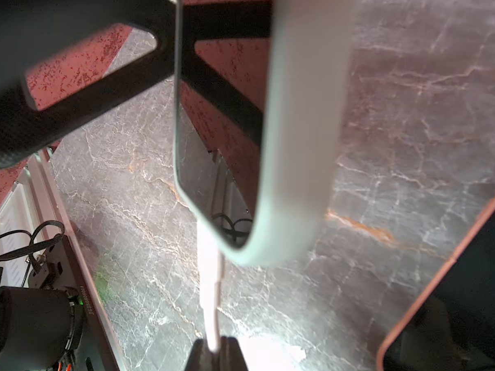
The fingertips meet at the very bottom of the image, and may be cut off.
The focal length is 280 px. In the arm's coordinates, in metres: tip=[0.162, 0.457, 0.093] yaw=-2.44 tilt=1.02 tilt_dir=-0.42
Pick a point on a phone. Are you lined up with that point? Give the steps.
Phone: pixel (493, 361)
Spot straight below the gripper: (295, 345)
Error right in the picture ≈ 0.080 m
Error up in the picture ≈ -0.002 m
Picture right, in the arm's axes = (cos(yaw), sin(yaw)) = (cos(-2.44), sin(-2.44)) = (-0.764, -0.645)
Picture up, in the arm's axes = (-sin(yaw), cos(yaw)) = (0.645, -0.764)
Move = error right × picture right + error up × picture up = 0.080 × (-0.764, -0.645) + (-0.002) × (0.645, -0.764) = (-0.062, -0.050) m
Goal = tip + move = (0.162, 0.457) + (-0.062, -0.050) = (0.100, 0.407) m
Length of the move = √((-0.062)² + (-0.050)²) = 0.080 m
Lined up (within 0.02 m)? 0.080 ≥ 0.02, so no
